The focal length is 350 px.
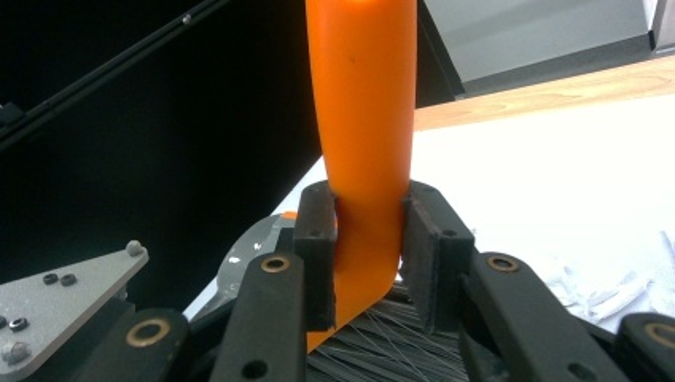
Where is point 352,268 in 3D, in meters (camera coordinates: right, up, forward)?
(0.005, -0.023, 0.100)

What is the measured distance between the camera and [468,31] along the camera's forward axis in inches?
61.63

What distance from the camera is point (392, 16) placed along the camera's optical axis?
7.9cm

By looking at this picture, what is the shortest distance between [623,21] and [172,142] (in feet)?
5.519

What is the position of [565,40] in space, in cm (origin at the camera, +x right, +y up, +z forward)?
(96.9, 63.5, 145.2)

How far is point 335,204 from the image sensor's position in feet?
0.312

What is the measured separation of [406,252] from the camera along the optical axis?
0.095 m

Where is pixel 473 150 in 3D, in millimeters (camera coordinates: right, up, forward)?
(150, 44, 380)

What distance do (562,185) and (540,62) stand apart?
158.5cm

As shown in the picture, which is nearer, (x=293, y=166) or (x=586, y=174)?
(x=586, y=174)

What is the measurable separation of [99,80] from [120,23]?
14.5 cm

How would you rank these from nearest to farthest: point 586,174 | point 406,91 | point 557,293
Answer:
point 406,91
point 557,293
point 586,174

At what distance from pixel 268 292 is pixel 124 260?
0.111 meters

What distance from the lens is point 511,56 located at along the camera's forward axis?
157.2 centimetres

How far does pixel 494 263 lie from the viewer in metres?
0.072

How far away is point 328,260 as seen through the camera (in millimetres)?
75

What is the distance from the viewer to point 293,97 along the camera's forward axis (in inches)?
41.47

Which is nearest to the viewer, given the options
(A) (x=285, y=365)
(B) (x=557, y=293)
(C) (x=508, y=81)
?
(A) (x=285, y=365)

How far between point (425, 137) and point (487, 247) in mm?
218

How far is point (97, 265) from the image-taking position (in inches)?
5.44

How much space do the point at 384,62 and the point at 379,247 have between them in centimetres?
4.9

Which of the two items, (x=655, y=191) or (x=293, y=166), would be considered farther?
(x=293, y=166)

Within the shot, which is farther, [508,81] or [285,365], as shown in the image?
[508,81]
